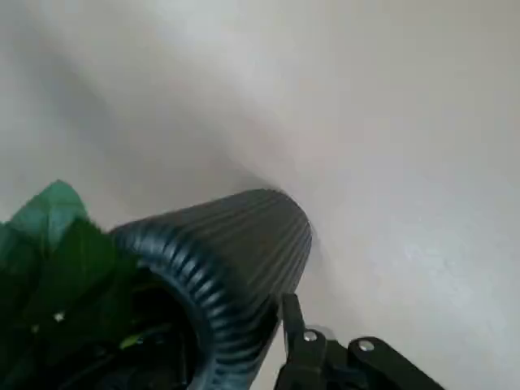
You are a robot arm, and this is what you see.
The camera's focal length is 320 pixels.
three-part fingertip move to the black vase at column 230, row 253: Left: 0.4 cm, then up: 3.4 cm, then back: 2.2 cm.
